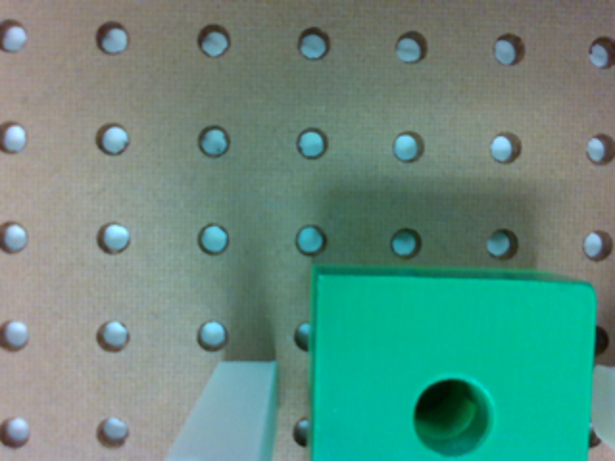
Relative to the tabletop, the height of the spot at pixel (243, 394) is 0.024 m.
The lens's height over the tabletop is 0.153 m.
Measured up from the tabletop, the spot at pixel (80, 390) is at 0.000 m.
